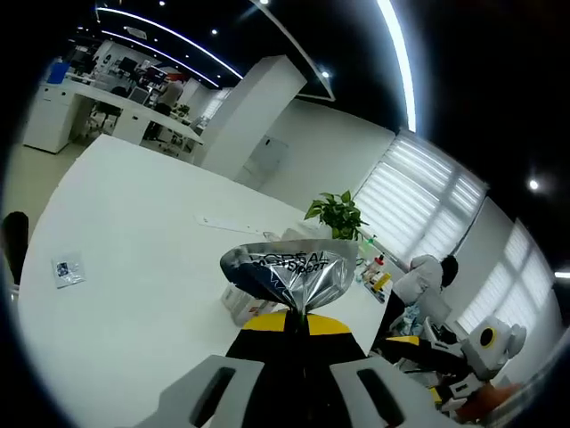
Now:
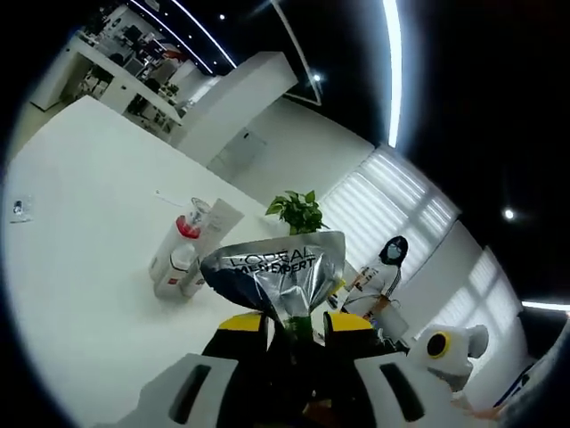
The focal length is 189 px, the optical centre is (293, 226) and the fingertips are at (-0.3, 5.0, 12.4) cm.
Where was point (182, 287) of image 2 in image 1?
[256, 310]
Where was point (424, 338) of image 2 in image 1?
[478, 330]
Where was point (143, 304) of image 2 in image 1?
[223, 332]
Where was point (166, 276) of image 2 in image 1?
[246, 306]
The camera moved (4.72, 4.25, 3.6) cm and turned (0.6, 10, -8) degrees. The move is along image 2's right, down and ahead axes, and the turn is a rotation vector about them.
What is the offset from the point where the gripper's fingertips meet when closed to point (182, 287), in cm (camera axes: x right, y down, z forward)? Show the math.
In image 1: (256, 310)
Lens distortion: too large to triangulate
Depth ~ 28.5 cm
Right of the camera ~ -20.2 cm
Down from the camera ~ 11.1 cm
Offset = (right, down, depth) - fingertips = (-20.2, 11.1, 28.5) - (-0.3, 5.0, 12.4) = (-19.9, 6.1, 16.1) cm
Between the fingers? no
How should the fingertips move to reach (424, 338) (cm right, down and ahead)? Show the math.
In image 1: (478, 330)
Lens distortion: too large to triangulate
Depth ~ 13.1 cm
Right of the camera ~ 13.2 cm
Down from the camera ~ 11.4 cm
Offset = (right, down, depth) - fingertips = (13.2, 11.4, 13.1) - (-0.3, 5.0, 12.4) = (13.5, 6.4, 0.7) cm
Between the fingers? no
